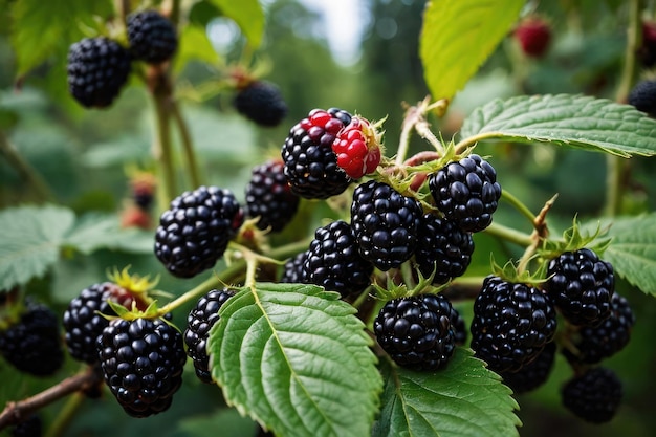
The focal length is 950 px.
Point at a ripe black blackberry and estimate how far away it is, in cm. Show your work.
Position in the image: (141, 364)
Edge pixels: (132, 320), (152, 414)
Apparent span = √((152 − 132)² + (414 − 320)²) = 96 px
True span ≈ 2.5 cm
Distance = focal length × true span / apparent span = 950 × 2.5 / 96 = 24.7 cm
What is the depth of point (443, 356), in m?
0.244
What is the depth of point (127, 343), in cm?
24.6
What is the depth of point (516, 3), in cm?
33.0
